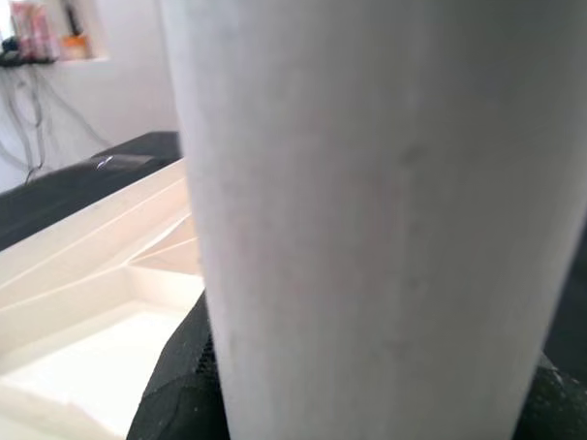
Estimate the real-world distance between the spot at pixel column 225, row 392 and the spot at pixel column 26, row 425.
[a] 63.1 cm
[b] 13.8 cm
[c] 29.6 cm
[b]
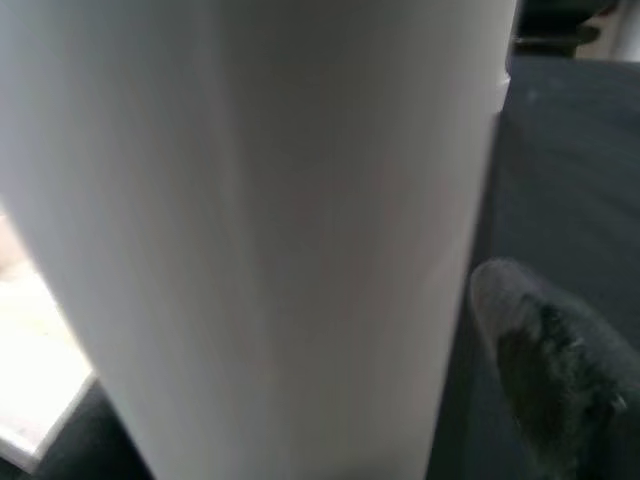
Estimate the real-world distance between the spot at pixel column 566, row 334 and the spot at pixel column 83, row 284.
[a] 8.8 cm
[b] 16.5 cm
[a]
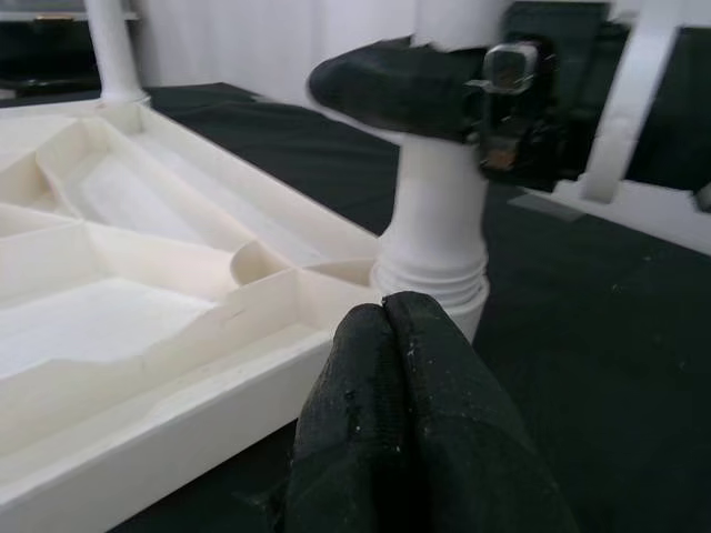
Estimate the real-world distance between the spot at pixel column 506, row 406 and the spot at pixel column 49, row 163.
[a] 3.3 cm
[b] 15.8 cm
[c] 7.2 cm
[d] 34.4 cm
[d]
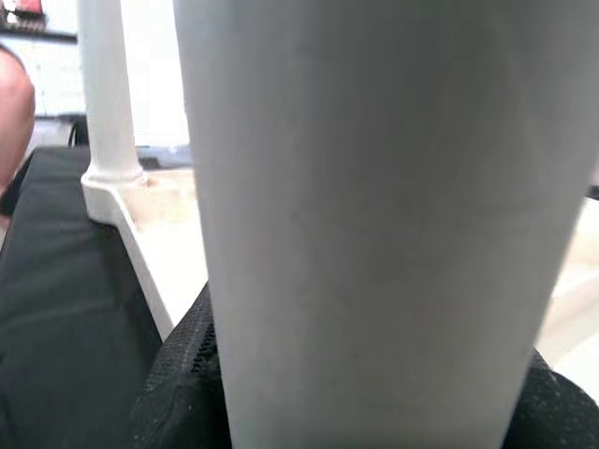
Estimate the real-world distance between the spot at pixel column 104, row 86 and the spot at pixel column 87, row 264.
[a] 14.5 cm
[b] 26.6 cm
[a]
